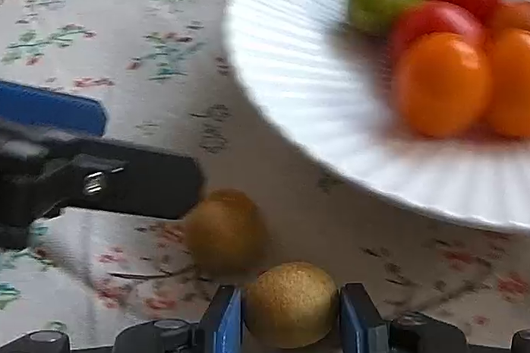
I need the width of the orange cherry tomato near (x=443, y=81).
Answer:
0.032 meters
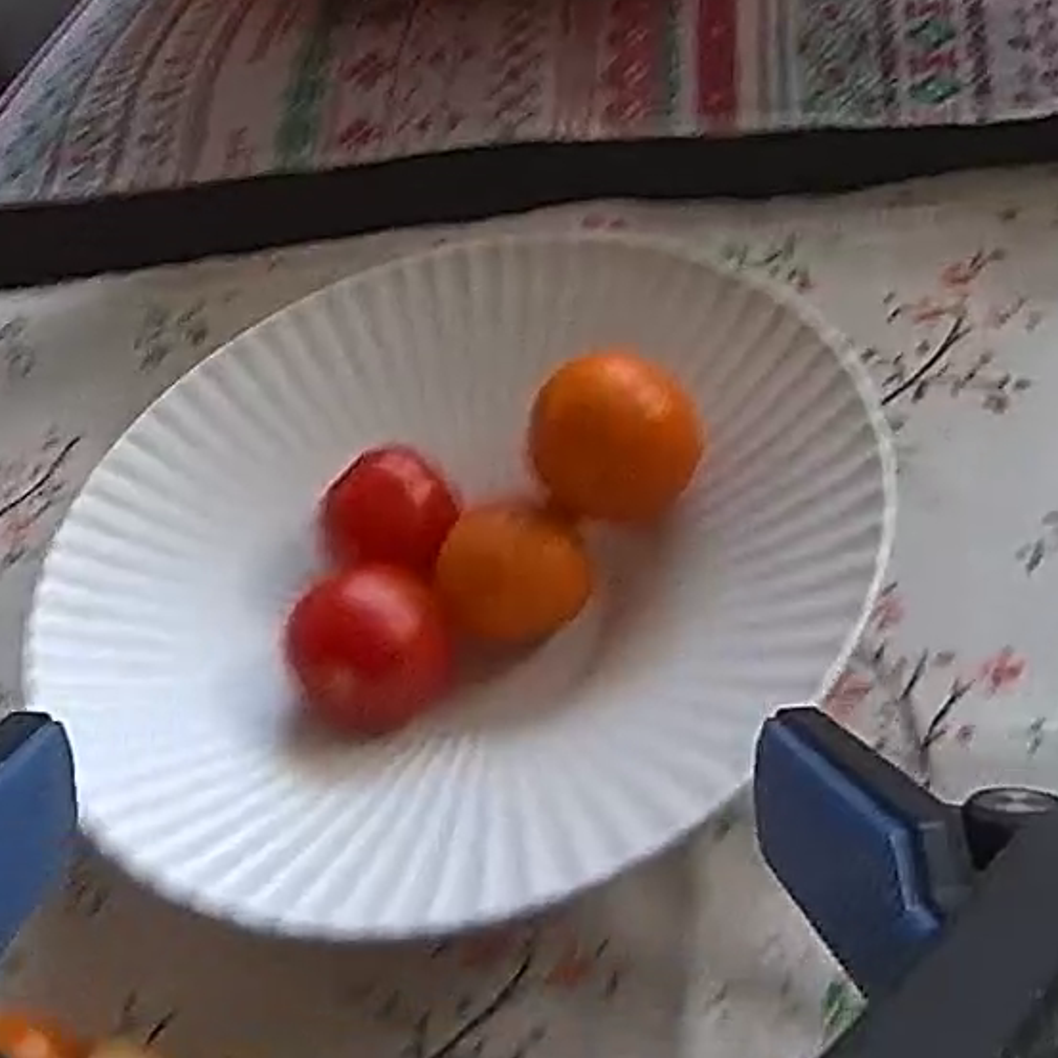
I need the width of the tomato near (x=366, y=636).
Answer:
0.037 meters
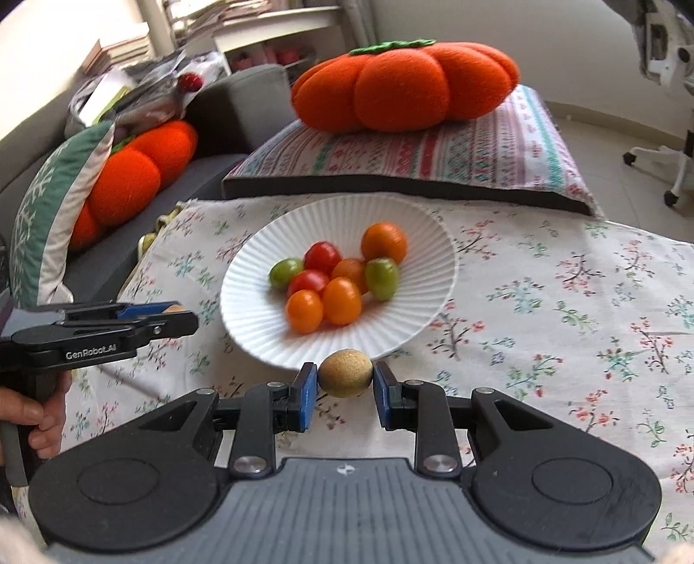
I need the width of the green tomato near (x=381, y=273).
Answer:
0.027 meters
